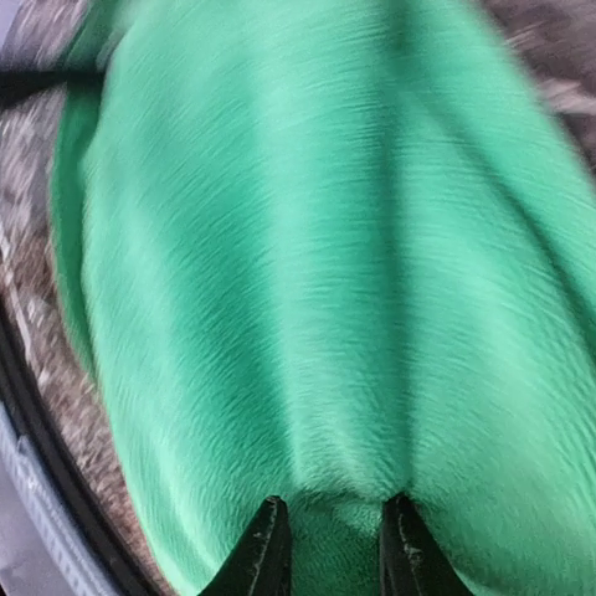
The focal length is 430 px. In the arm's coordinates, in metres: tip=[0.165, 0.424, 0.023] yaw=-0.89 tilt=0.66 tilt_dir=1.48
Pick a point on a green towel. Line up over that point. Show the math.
Green towel: pixel (349, 288)
Where the gripper would land: (335, 515)
Gap right in the picture: about 0.006 m
Gap up in the picture: about 0.055 m
Picture right, in the arm's axes = (cos(yaw), sin(yaw)) = (cos(-0.89), sin(-0.89)) = (0.629, -0.777)
Picture up, in the arm's axes = (-sin(yaw), cos(yaw)) = (0.777, 0.629)
Move = gap right * picture right + gap up * picture up = 0.006 * (0.629, -0.777) + 0.055 * (0.777, 0.629) = (0.047, 0.030) m
Target = tip + move = (0.165, 0.424) + (0.047, 0.030) = (0.212, 0.454) m
Length of the move = sqrt(0.047^2 + 0.030^2) = 0.056 m
Lined up already (within 0.02 m)? 0.056 >= 0.02, so no
